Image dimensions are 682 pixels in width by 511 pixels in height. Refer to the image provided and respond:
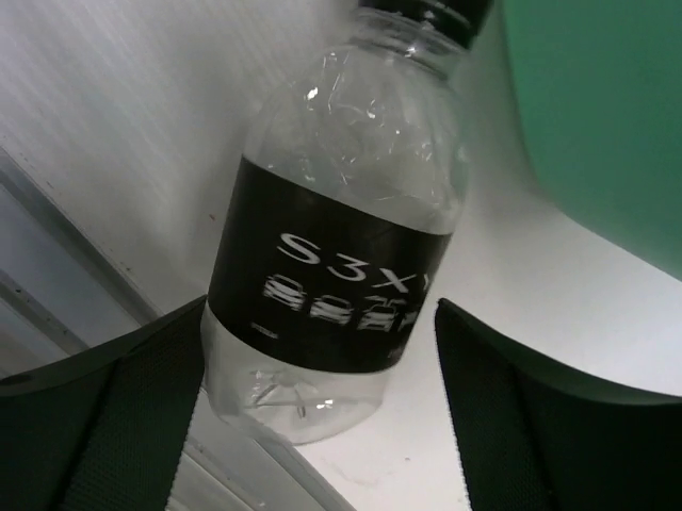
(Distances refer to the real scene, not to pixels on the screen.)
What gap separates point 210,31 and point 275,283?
0.243ft

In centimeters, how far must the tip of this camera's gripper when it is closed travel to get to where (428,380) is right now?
8.4

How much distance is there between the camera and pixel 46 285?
13.5cm

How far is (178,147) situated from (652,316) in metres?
0.26

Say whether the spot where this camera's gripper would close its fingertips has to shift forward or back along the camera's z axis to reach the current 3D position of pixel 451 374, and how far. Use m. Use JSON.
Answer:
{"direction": "back", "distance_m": 0.020}

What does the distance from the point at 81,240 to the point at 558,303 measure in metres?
0.20

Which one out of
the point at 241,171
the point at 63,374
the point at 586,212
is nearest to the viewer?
the point at 63,374

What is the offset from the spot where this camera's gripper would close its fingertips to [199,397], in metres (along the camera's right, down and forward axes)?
(-0.051, 0.039, 0.020)

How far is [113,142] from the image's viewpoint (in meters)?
0.12

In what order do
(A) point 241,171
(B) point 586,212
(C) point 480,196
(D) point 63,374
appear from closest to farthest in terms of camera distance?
(D) point 63,374 < (A) point 241,171 < (B) point 586,212 < (C) point 480,196

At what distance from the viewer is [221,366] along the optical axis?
0.12m

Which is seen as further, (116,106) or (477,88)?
(477,88)

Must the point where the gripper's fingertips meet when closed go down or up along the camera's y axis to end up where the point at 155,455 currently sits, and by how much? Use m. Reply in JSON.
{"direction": "down", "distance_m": 0.033}

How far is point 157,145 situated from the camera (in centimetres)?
12.5

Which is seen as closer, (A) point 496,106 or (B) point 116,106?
(B) point 116,106

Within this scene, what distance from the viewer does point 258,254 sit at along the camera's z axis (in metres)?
0.10

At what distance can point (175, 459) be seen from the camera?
118mm

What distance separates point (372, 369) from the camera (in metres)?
0.12

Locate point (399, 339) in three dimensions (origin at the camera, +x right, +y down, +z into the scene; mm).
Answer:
(16, 22, 119)

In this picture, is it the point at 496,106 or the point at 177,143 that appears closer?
the point at 177,143

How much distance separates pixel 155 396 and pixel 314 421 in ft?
0.15

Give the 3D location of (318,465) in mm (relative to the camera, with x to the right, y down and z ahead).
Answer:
(-12, 102, 208)

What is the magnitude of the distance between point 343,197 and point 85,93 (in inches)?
3.17

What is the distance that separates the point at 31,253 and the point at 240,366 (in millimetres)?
77

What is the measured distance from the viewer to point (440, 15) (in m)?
0.09

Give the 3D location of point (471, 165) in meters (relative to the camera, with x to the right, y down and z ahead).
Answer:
(0.049, -0.036, 0.157)

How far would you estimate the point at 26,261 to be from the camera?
0.13 m
